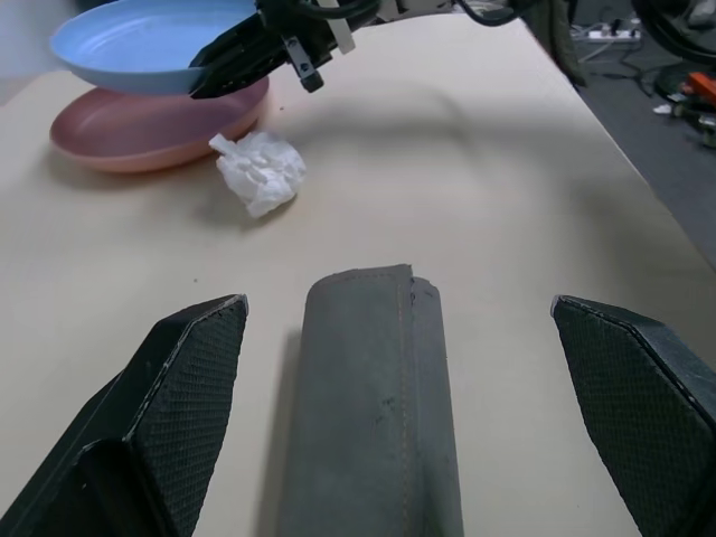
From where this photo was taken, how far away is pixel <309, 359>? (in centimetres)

About 17.8 centimetres.

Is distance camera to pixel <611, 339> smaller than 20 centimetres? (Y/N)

Y.

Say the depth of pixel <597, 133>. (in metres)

About 0.315 metres.

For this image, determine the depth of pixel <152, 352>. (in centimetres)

About 6.9 centimetres.

